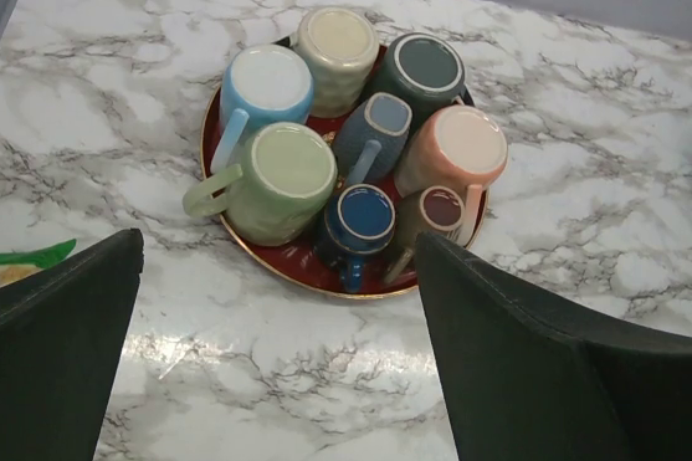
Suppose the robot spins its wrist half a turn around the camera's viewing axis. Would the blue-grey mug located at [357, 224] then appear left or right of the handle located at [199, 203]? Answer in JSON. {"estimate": "left"}
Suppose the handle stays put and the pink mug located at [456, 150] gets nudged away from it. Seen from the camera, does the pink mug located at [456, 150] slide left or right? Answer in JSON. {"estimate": "right"}
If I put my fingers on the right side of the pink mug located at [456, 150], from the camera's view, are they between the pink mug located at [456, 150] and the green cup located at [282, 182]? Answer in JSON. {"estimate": "no"}
